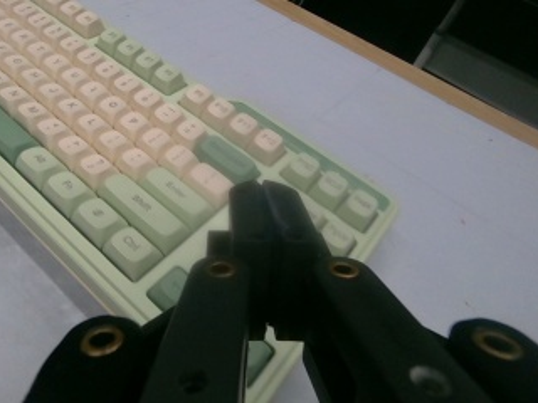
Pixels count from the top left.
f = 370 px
Planning a pinch grasp on the Ctrl key at <130, 249>: how wide is it, in millimeters?
=> Probably around 22 mm.
